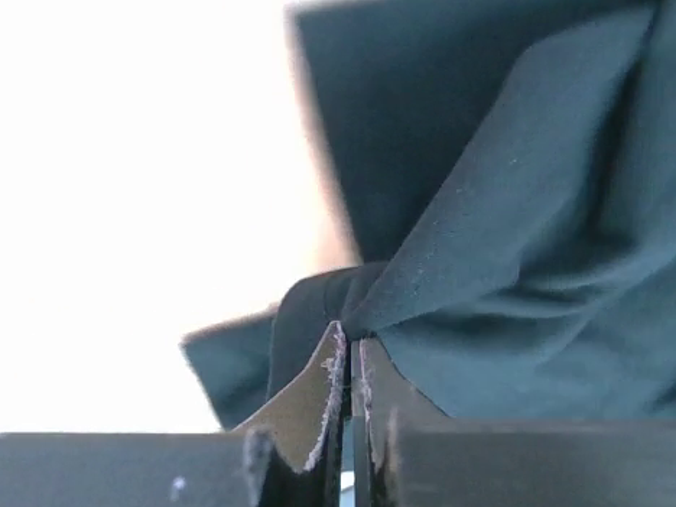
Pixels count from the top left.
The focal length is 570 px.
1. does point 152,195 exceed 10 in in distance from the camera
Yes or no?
No
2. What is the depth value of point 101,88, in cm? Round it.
20 cm, roughly.
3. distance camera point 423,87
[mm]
It's 211 mm away.
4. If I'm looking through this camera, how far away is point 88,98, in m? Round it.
I'd estimate 0.20 m.
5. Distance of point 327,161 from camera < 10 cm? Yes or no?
No
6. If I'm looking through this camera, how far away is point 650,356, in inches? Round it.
Maybe 11 in.
